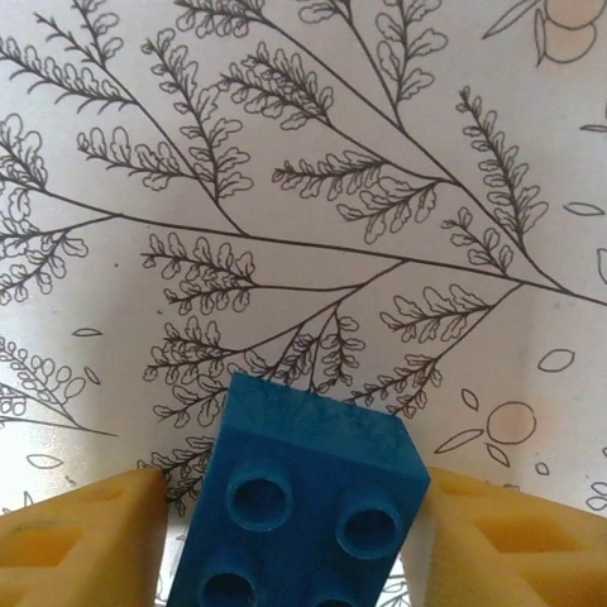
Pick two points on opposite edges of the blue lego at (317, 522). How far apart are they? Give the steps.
Real span ≈ 3.1 cm
Edge pixels: (203, 489), (399, 546)
Apparent span = √((399 - 203)² + (546 - 489)²) = 204 px
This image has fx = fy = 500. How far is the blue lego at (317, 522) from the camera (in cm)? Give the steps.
Depth = focal length × real span / apparent span = 500 × 3.1 / 204 = 7.6 cm
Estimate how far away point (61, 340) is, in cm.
8.6
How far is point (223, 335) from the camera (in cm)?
8.6
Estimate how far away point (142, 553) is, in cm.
7.9
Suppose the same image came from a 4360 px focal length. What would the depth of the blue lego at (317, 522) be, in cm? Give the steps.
Depth = focal length × real span / apparent span = 4360 × 3.1 / 204 = 66.3 cm
